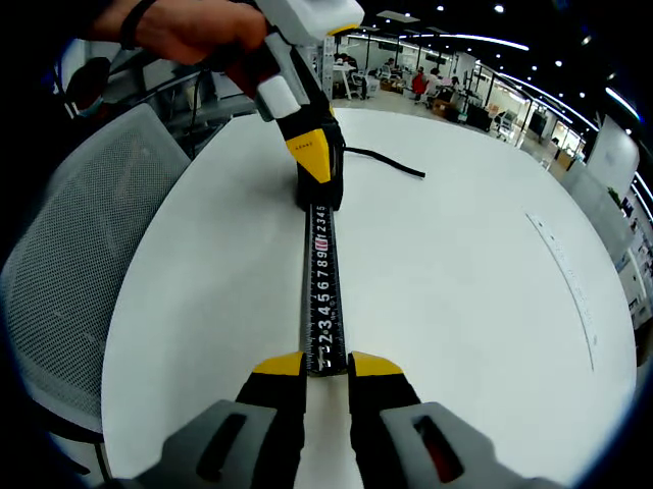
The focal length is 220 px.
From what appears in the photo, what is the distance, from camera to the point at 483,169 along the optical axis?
336 millimetres

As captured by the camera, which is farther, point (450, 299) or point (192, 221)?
point (192, 221)

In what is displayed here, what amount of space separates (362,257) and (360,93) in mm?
4632

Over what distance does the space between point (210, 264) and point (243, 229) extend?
4.9 centimetres

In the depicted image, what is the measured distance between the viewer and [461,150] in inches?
15.11

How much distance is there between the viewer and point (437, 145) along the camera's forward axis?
1.238 feet

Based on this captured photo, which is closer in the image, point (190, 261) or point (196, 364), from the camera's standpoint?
point (196, 364)

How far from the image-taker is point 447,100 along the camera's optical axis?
339.2 centimetres

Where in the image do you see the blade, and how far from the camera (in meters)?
(321,290), 0.143 meters

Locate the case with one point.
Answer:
(318, 182)

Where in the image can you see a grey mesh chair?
[83, 276]

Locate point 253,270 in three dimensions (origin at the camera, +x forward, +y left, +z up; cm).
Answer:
(17.4, 6.5, -1.6)

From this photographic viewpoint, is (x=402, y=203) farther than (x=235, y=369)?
Yes

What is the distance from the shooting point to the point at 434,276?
6.94 inches

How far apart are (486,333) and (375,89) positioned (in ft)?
16.07

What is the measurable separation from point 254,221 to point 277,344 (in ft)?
0.42

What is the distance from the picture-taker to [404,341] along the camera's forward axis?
14.0 centimetres

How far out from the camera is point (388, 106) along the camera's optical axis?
3294 millimetres

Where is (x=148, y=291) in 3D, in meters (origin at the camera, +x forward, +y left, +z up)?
(0.150, 0.175, -0.039)

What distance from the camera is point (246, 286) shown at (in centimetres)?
16.4
